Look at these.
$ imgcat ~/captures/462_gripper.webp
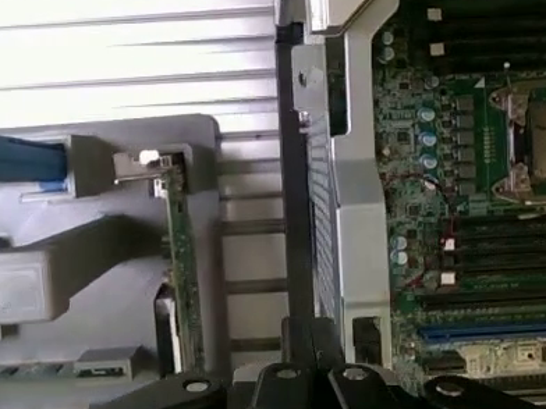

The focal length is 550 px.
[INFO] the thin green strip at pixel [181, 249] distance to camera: 293 mm
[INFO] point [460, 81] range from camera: 334 mm
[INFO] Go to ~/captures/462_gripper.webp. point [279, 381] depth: 107 mm
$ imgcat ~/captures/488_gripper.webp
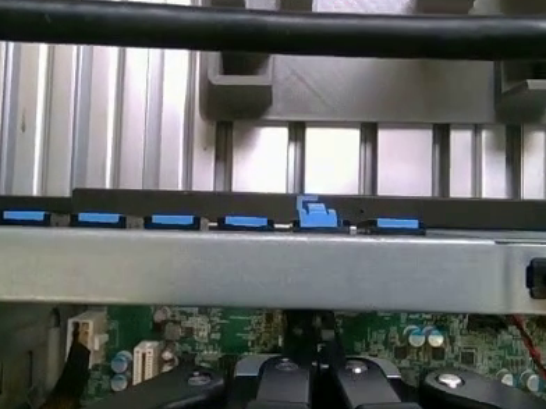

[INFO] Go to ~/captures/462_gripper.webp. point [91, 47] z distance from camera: 354 mm
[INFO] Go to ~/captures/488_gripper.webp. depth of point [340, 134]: 299 mm
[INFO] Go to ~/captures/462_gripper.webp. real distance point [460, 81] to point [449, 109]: 19 mm
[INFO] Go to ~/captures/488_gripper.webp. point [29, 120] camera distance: 298 mm
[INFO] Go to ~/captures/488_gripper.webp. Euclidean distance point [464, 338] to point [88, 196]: 203 mm
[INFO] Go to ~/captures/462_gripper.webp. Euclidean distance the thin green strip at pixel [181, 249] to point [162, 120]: 100 mm
